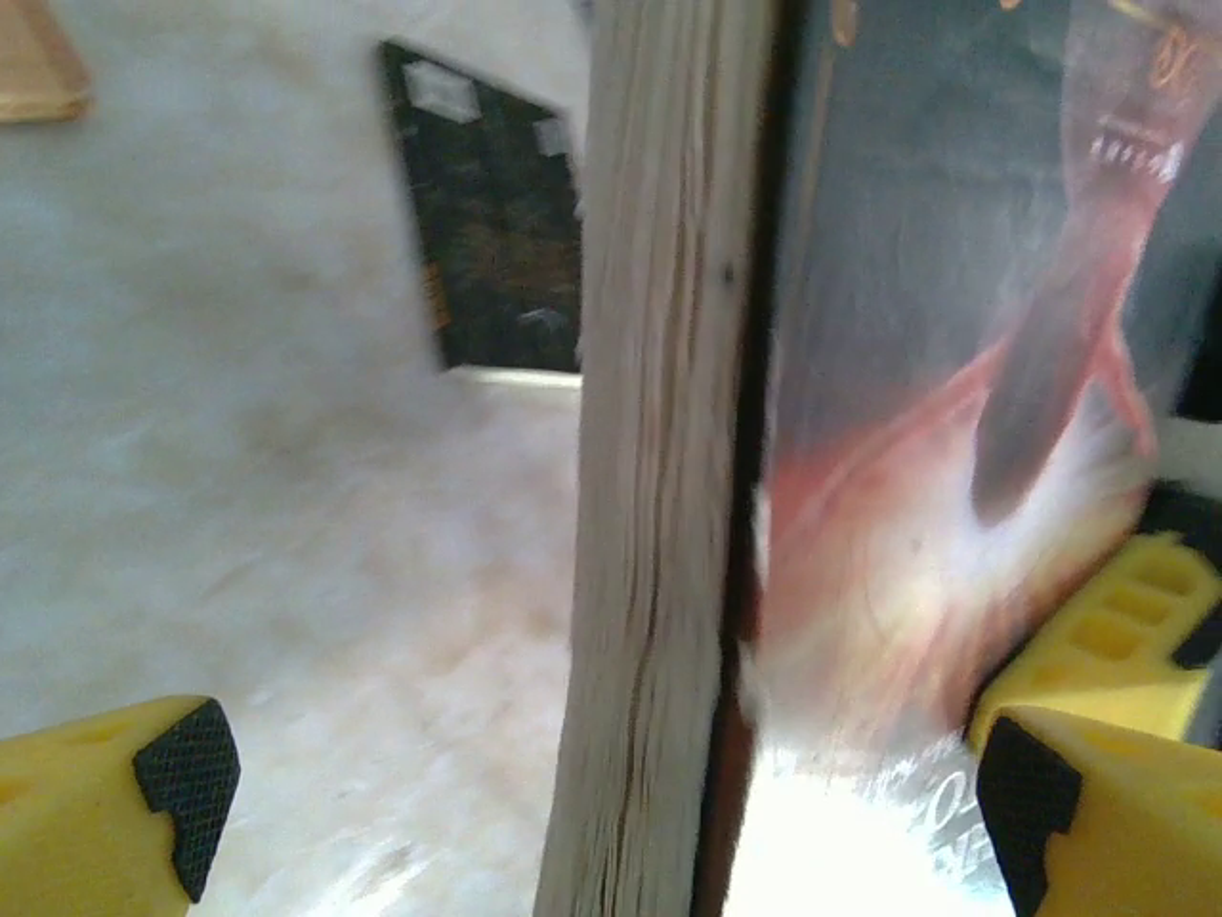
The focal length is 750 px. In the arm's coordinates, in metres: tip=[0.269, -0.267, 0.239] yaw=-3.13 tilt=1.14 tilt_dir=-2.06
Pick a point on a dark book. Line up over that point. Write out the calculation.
Dark book: at (482, 148)
Where the gripper would land: (79, 791)
Error right in the image ~ 0.113 m
Error up in the image ~ 0.374 m
Image right, in the arm's axes = (cos(yaw), sin(yaw)) = (cos(-3.13), sin(-3.13)) = (-1.000, -0.012)
Image up, in the arm's axes = (-sin(yaw), cos(yaw)) = (0.012, -1.000)
Move = error right * image right + error up * image up = 0.113 * (-1.000, -0.012) + 0.374 * (0.012, -1.000) = (-0.109, -0.375) m
Goal = tip + move = (0.269, -0.267) + (-0.109, -0.375) = (0.160, -0.642) m
Distance to move = sqrt((-0.109)**2 + (-0.375)**2) = 0.391 m
Lined up already (within 0.02 m)? 0.391 >= 0.02, so no
